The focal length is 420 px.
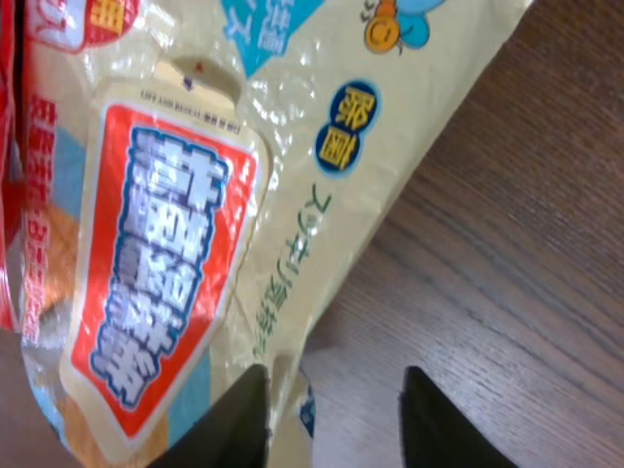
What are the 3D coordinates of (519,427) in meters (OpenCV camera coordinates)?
(0.090, 0.084, 0.178)

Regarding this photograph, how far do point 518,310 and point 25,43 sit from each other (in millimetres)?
178

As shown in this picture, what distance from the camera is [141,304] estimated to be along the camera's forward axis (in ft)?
0.40

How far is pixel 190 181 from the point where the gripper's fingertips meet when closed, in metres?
0.06

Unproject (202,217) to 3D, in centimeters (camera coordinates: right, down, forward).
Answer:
(-2.8, -0.4, 11.1)

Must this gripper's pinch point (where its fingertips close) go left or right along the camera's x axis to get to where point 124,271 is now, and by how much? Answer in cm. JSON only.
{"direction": "left", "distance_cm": 5.7}

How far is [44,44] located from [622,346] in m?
0.22

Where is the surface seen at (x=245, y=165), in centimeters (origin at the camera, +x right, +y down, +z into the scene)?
(-1.6, -1.7, 10.5)

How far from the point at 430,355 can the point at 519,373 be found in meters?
0.04

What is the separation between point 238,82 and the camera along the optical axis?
102 millimetres

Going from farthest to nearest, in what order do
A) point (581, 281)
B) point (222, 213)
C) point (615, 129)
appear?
point (581, 281) → point (615, 129) → point (222, 213)

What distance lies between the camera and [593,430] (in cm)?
17.4

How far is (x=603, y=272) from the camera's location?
148 mm

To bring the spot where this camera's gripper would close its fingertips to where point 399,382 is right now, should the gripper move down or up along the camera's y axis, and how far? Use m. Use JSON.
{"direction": "down", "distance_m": 0.029}

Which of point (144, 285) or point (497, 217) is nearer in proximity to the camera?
point (144, 285)

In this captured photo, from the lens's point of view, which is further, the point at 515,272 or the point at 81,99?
the point at 515,272

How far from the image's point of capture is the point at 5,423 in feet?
0.71

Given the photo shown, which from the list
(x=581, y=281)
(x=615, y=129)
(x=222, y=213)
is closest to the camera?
(x=222, y=213)

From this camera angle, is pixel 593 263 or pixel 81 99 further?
pixel 593 263

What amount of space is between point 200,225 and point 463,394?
133mm

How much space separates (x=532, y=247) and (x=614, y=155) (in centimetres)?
4.0

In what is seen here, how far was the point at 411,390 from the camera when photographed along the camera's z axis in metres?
0.09

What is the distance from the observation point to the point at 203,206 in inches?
4.33

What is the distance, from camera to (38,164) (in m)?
0.12

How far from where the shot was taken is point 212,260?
0.11 meters

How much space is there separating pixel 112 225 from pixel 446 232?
4.26 inches

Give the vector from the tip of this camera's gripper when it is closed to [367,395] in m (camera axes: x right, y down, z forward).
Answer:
(0.020, 0.036, 0.087)
